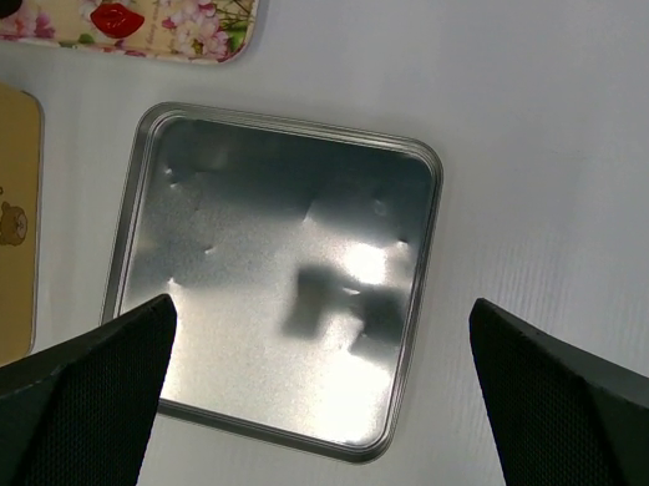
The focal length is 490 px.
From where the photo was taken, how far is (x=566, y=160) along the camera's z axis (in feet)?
0.884

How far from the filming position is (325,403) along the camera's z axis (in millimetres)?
285

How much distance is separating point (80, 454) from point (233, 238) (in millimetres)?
208

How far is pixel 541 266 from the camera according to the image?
26.9 cm

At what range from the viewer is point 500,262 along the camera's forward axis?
273 millimetres

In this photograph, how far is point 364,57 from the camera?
0.288 m

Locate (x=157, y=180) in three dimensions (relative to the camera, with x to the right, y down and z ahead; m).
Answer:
(-0.104, -0.039, 0.305)

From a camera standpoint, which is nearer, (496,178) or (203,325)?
(496,178)

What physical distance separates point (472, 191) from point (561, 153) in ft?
0.172

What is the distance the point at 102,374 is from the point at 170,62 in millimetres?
253

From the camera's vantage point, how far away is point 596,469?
7.9 centimetres

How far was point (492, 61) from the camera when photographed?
277 millimetres

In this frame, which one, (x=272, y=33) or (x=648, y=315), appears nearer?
(x=648, y=315)

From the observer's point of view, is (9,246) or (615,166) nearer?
(615,166)

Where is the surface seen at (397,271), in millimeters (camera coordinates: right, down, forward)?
(42, 16, 281)

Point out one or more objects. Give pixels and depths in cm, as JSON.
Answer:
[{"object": "bear logo", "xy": [14, 224], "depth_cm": 29.8}]

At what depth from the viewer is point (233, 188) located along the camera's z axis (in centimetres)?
29.8

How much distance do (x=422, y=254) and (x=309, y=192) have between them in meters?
0.075
